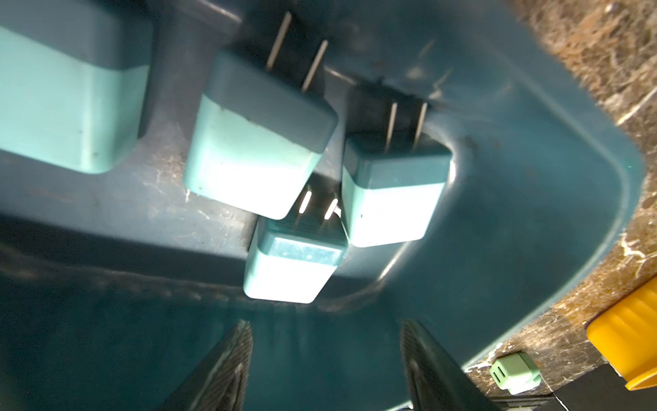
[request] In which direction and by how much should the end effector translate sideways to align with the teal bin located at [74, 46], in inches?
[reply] 2.3 inches left
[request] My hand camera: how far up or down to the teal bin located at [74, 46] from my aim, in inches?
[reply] 3.7 inches up
